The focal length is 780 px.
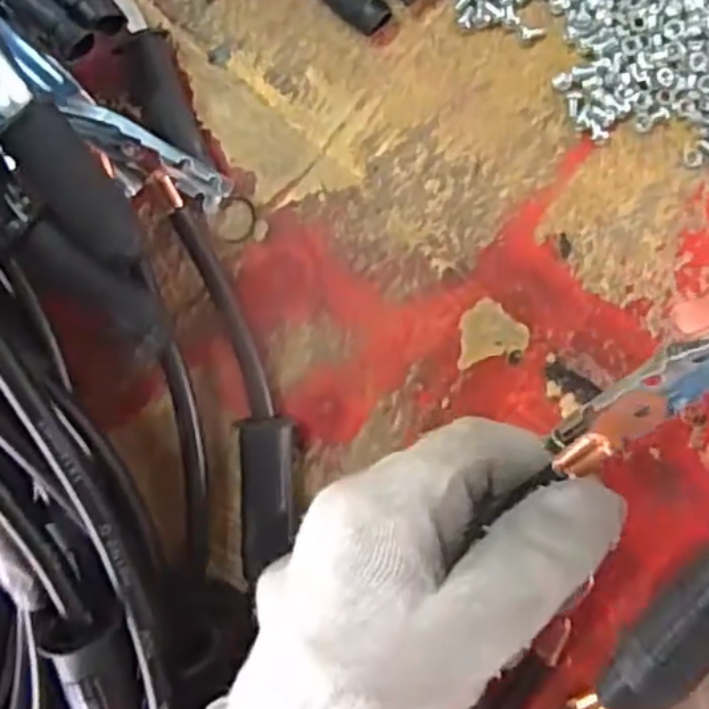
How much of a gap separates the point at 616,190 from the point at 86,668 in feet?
0.846

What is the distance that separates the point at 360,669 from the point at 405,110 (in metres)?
0.205

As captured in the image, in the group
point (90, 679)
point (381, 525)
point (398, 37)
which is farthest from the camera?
point (398, 37)

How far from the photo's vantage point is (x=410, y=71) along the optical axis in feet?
1.034

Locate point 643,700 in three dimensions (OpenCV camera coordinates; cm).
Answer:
(6.4, 7.4, 18.9)

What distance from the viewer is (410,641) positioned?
8.97 inches

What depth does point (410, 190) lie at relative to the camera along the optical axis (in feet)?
1.053

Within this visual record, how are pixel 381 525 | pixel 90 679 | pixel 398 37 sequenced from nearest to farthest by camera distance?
pixel 381 525
pixel 90 679
pixel 398 37

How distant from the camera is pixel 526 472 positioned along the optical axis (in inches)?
10.11

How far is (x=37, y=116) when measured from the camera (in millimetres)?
241

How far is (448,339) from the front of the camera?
327 mm

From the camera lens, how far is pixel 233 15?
12.40 inches

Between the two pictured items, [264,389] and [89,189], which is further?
[264,389]

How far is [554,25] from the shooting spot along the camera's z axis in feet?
1.017

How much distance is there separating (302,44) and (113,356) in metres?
0.152

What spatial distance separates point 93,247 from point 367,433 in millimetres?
136

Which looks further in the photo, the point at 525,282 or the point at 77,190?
the point at 525,282

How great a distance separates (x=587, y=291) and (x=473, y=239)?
52mm

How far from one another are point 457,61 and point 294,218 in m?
0.096

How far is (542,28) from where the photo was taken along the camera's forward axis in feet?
1.020

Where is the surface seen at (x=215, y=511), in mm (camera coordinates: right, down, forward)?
(-55, 59, 337)

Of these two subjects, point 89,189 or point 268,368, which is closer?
point 89,189

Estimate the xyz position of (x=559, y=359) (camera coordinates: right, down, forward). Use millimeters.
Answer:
(85, -1, 326)
